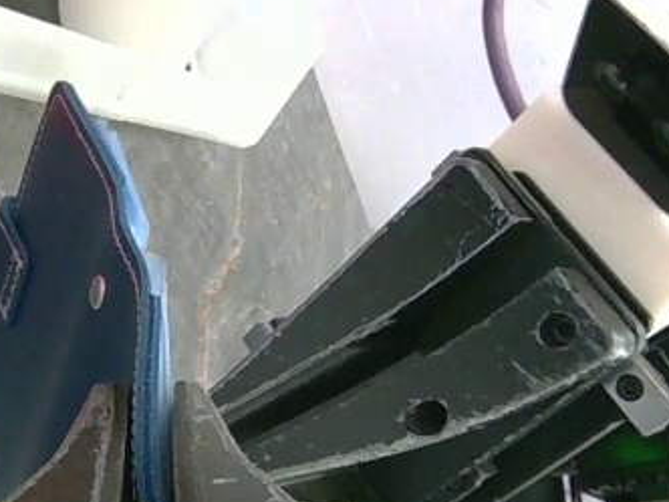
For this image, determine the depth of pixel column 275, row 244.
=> 0.558 metres
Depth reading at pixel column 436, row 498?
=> 0.223 metres
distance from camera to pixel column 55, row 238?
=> 0.155 metres
